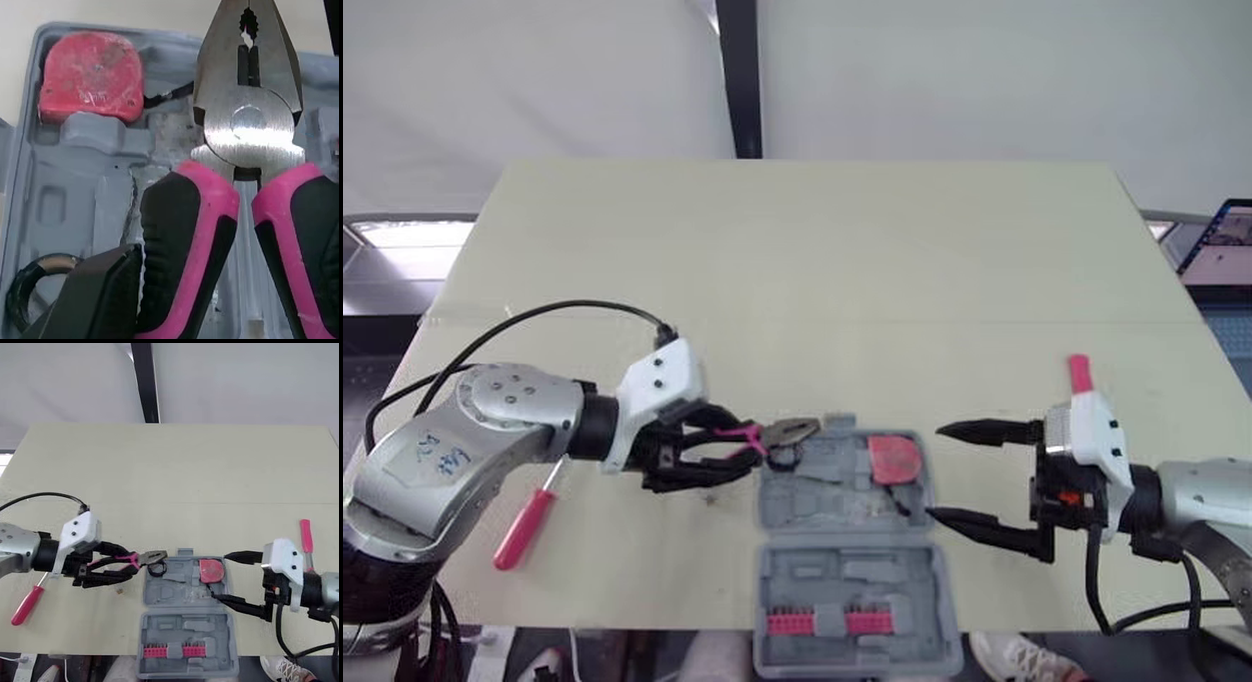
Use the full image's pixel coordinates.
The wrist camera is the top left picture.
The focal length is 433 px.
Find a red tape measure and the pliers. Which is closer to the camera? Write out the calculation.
Red tape measure: pixel (86, 73), depth ≈ 25.5 cm
Pliers: pixel (242, 143), depth ≈ 10.5 cm
Depths: 10.5 < 25.5
Answer: pliers
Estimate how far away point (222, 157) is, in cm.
10.4
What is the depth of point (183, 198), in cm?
9.6
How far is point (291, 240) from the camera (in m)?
0.091
